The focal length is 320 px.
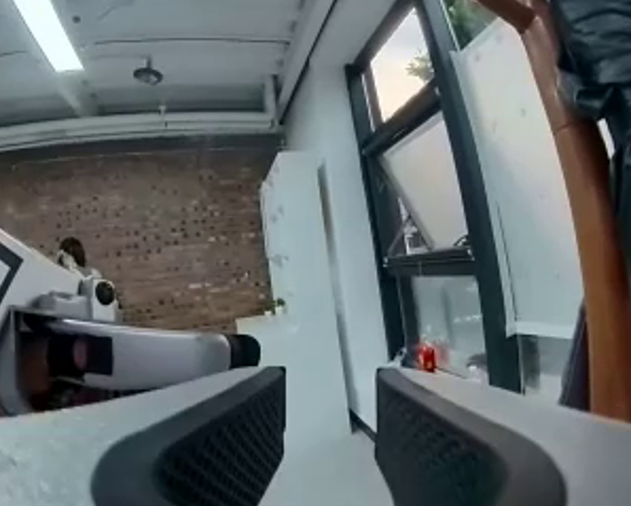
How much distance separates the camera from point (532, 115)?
962 millimetres

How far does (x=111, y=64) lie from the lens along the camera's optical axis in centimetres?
211.9

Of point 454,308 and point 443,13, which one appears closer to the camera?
point 443,13

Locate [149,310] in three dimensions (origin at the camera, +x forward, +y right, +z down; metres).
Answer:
(2.989, -1.638, 0.590)

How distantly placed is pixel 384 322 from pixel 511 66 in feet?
5.963

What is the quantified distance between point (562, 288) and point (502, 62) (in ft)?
2.982

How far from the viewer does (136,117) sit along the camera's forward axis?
2734 mm

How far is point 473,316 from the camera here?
165.4 centimetres

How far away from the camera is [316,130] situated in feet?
7.734

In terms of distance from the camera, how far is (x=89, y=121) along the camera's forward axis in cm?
261.0

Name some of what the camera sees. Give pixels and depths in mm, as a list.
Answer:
- rack [593, 233]: 152 mm

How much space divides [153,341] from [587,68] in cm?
25.7

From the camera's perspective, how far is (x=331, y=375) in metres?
2.385

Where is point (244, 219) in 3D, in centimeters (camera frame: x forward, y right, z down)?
(322.4, -73.0, -34.1)

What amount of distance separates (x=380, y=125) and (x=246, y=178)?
5.479 ft

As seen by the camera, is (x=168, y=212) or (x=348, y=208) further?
(x=168, y=212)

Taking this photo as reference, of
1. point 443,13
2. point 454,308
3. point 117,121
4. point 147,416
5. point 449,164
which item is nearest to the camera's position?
point 147,416

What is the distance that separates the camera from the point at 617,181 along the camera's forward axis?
0.396ft
